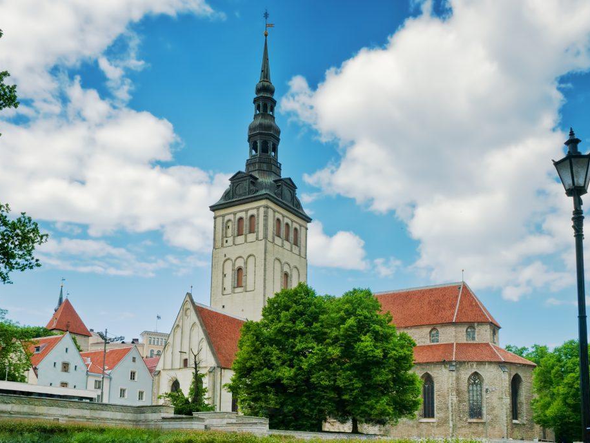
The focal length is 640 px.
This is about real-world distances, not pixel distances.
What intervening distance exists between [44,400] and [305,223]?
45185 mm

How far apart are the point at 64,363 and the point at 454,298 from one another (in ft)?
119

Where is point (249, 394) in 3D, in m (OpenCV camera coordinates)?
(-2.88, 10.86, 40.06)

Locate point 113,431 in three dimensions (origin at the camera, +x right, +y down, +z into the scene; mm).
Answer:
(-7319, 8421, 25613)

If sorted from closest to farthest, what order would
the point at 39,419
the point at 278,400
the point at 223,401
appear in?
the point at 39,419 < the point at 278,400 < the point at 223,401

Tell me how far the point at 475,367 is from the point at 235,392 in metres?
20.3

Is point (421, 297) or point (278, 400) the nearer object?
point (278, 400)

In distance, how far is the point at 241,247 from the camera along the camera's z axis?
2552 inches

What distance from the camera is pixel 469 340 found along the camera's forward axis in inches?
2126

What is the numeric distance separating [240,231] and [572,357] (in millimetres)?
33148

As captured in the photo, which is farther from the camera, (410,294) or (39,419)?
(410,294)

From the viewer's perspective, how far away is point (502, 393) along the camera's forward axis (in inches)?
1931

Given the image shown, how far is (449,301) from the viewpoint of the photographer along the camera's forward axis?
56587mm

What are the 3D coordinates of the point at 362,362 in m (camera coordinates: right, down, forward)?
(4.14, 8.70, 39.28)

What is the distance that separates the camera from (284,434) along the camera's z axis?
85.5 feet

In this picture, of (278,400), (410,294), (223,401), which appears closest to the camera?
(278,400)

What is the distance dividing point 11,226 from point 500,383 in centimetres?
3996

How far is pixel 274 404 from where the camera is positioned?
3875 centimetres

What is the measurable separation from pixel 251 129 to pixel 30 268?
156ft

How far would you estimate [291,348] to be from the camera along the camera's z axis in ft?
133

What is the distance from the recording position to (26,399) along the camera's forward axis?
27.8 meters

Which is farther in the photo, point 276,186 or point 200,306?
point 276,186

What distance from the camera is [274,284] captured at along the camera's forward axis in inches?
2490
